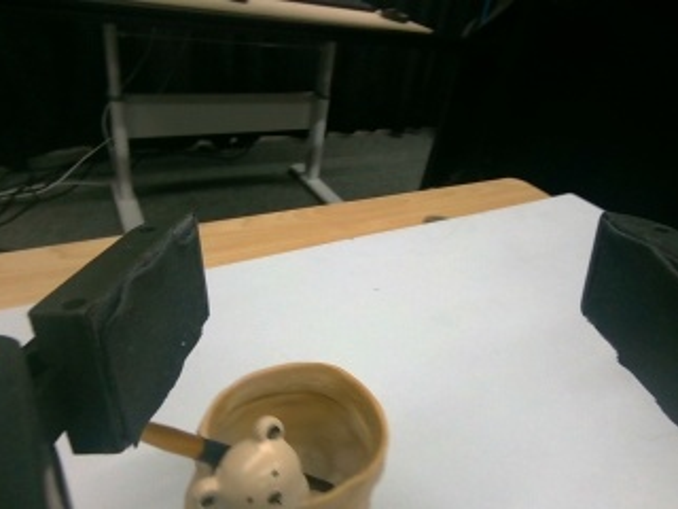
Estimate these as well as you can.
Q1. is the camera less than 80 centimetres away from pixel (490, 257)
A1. Yes.

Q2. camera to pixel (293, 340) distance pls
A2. It's about 34.1 centimetres away.

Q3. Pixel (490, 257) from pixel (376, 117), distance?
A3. 234.6 centimetres

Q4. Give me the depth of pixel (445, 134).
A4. Depth: 153.9 centimetres.

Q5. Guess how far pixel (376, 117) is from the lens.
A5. Pixel (376, 117) sits about 268.8 centimetres away.

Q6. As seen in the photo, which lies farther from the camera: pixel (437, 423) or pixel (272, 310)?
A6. I think pixel (272, 310).

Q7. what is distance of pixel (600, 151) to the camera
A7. Close to 111.8 centimetres.

